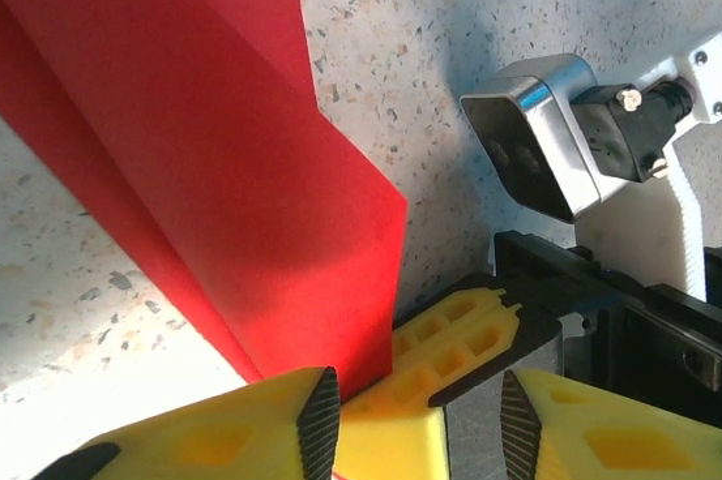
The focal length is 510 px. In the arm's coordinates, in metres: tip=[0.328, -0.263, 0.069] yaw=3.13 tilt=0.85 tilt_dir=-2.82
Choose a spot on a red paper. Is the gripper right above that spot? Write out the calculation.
Red paper: at (153, 69)
Where the gripper would land: (275, 314)
Offset right in the image ~ -0.021 m
Offset up in the image ~ 0.059 m
Image right, in the arm's axes = (cos(yaw), sin(yaw)) = (cos(3.13), sin(3.13)) = (-1.000, 0.012)
Image up, in the arm's axes = (-sin(yaw), cos(yaw)) = (-0.012, -1.000)
Move = offset right * image right + offset up * image up = -0.021 * (-1.000, 0.012) + 0.059 * (-0.012, -1.000) = (0.020, -0.059) m
Target = tip + move = (0.328, -0.263) + (0.020, -0.059) = (0.348, -0.322) m
Length of the move = sqrt(0.020**2 + (-0.059)**2) = 0.062 m
Lined up (within 0.02 m)? 0.062 >= 0.02, so no
